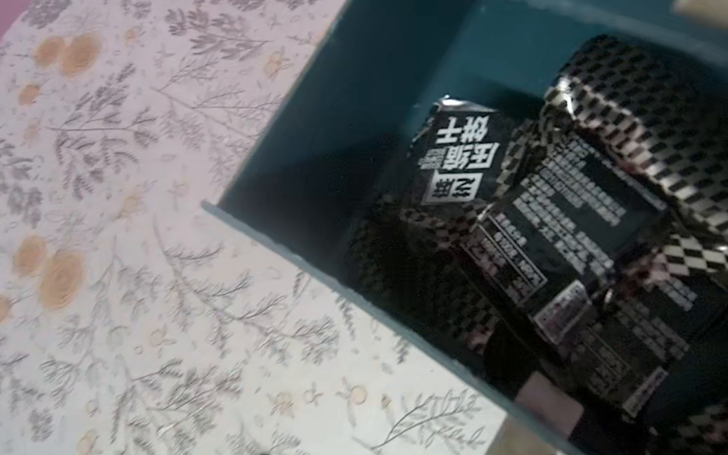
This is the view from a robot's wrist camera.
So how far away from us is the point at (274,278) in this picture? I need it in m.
0.28
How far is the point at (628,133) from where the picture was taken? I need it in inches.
5
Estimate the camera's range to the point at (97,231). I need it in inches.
14
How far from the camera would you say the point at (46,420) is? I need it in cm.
31
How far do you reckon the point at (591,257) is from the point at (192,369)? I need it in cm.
23
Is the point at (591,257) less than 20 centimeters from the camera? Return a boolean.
true
